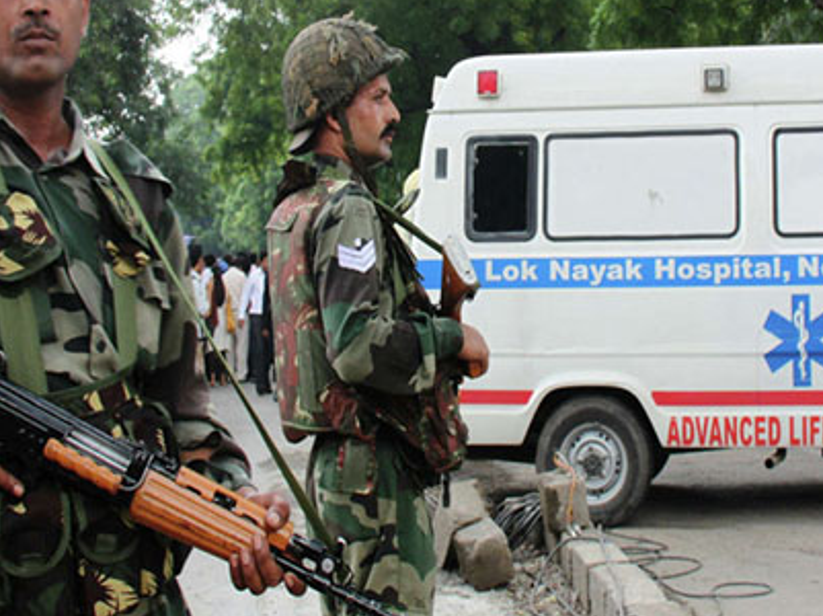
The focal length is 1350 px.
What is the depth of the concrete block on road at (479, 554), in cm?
639.8
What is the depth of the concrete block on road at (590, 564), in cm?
615.2
